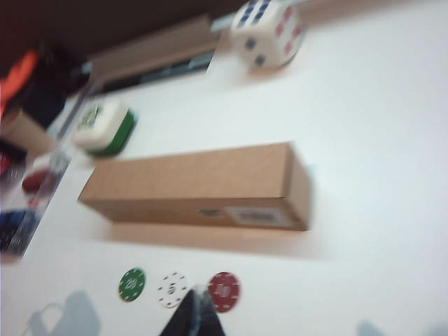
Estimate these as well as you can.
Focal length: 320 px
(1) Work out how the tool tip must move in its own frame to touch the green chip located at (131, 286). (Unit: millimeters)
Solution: 112 millimeters left / 242 millimeters down / 188 millimeters forward
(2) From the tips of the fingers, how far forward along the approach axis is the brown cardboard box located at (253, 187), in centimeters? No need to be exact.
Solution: 19 centimeters
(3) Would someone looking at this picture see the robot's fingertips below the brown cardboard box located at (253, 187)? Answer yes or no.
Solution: yes
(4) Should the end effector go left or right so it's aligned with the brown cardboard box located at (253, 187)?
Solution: right
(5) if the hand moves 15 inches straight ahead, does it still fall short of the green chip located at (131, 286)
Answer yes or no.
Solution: no
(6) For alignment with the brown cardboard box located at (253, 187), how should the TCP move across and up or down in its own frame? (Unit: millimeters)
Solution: 29 millimeters right / 92 millimeters down
